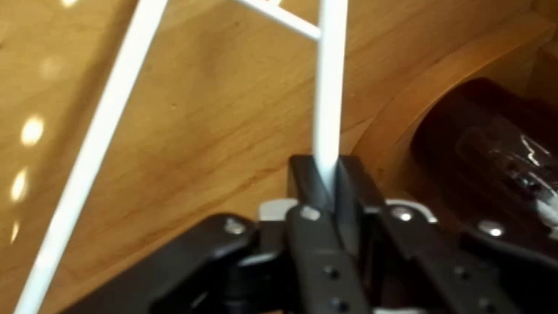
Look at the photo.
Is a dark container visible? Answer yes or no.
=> Yes
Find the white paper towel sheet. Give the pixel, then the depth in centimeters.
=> I can't spot any white paper towel sheet.
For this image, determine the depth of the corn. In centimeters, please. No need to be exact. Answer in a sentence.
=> I don't see the corn anywhere in the frame.
